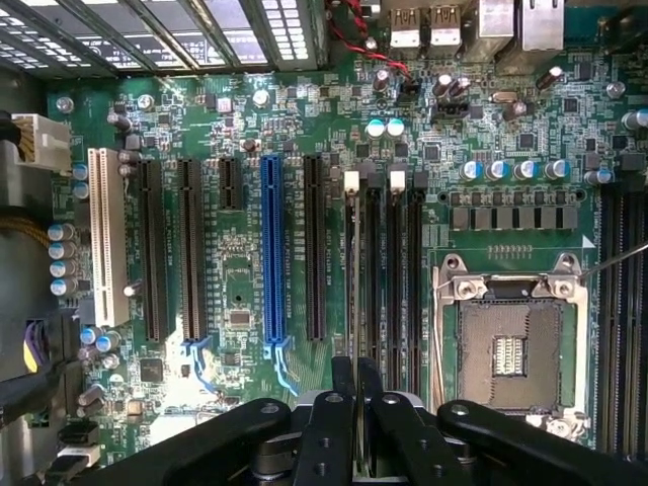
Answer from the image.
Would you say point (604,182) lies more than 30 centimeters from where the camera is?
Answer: No
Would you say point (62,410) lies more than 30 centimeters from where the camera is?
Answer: No
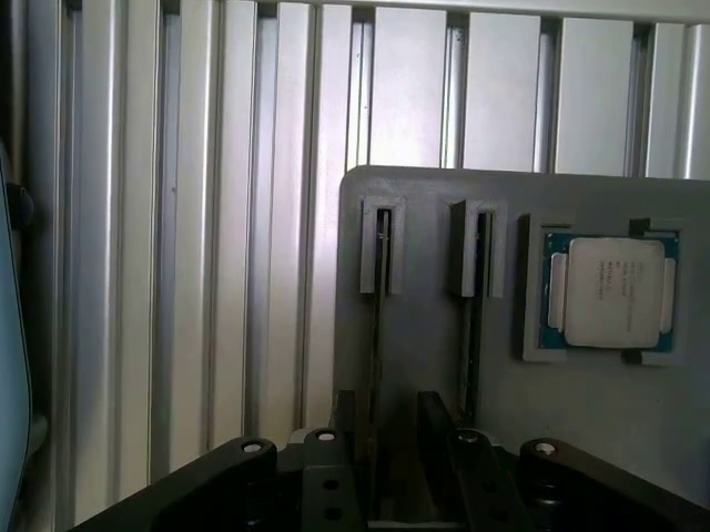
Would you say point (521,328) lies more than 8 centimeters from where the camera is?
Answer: Yes
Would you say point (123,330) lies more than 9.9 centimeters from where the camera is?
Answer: Yes
